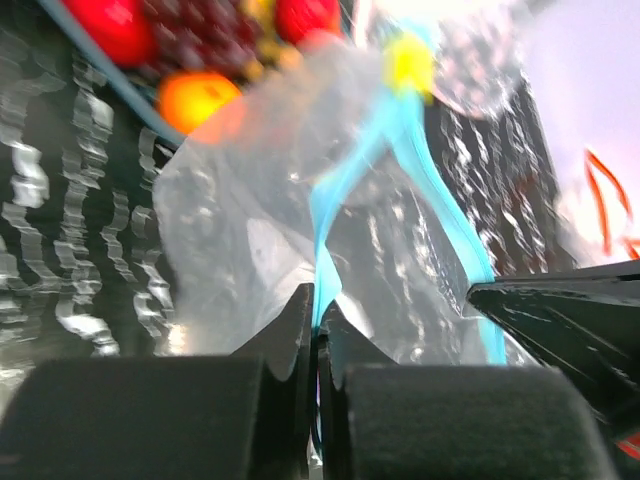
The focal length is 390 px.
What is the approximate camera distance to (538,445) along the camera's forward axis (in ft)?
0.098

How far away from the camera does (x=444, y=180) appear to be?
57.6 cm

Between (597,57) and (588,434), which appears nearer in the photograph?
(588,434)

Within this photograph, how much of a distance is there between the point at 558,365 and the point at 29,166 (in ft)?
1.302

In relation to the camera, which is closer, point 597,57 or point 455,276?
point 455,276

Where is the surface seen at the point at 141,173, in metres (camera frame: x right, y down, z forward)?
(-0.167, -0.065, 0.359)

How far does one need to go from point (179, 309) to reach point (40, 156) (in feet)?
0.563

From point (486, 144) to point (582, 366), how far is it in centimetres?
54.0

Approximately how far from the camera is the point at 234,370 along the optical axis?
0.033 m

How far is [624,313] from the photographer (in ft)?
0.542

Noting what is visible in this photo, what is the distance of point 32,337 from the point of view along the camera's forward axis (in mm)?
293

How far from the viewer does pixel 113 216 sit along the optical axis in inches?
13.35

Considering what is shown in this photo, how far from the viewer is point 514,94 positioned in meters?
0.731

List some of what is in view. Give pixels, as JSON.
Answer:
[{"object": "light-blue zipper", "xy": [335, 184]}]

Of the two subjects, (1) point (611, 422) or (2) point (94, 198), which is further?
(2) point (94, 198)

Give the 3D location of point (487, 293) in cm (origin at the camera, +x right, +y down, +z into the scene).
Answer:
(8.7, 2.6, 20.3)

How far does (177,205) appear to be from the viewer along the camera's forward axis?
35.6cm

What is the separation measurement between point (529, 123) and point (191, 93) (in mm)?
661
